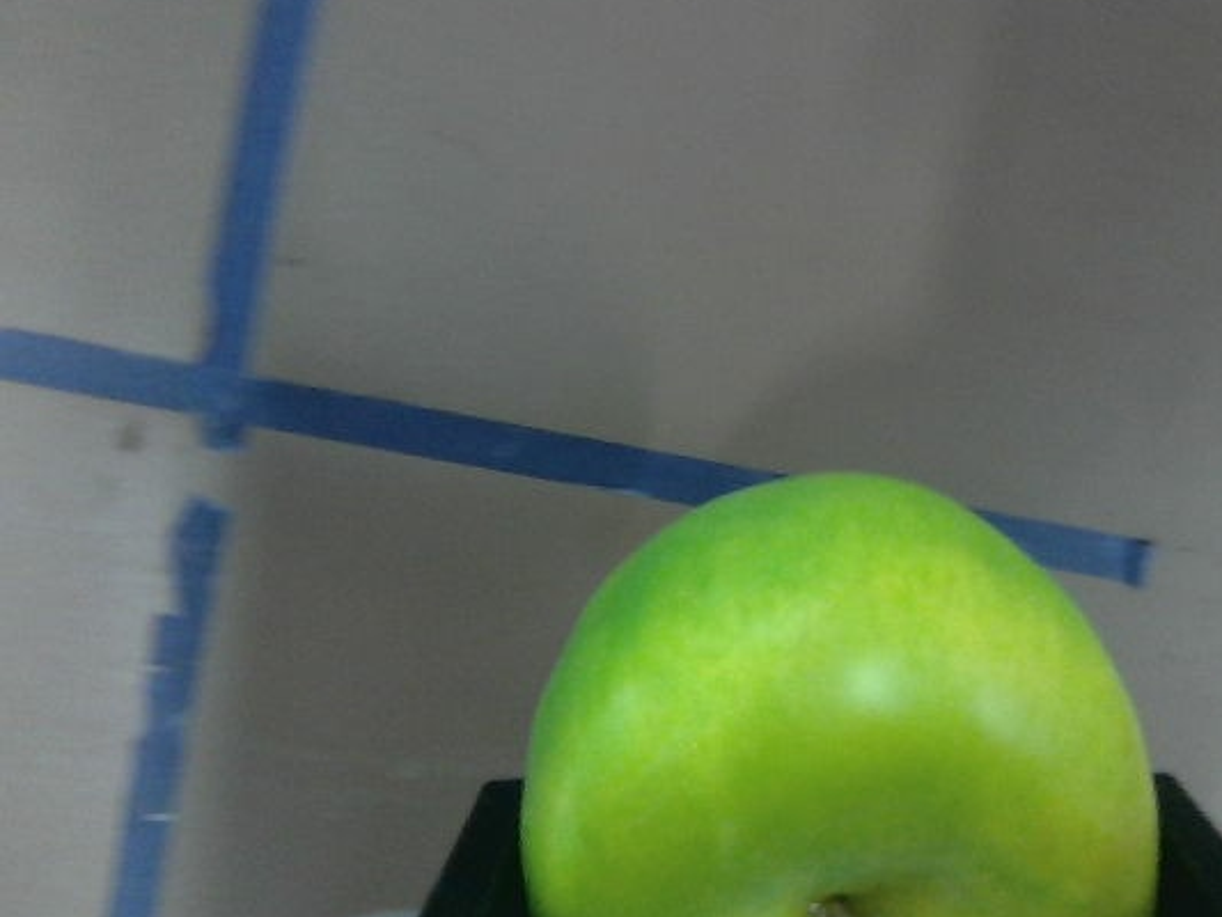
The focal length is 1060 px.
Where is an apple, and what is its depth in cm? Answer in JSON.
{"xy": [837, 743], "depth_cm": 12.3}
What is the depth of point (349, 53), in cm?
19.1
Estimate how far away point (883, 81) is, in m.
0.20
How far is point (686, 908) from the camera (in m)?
0.13
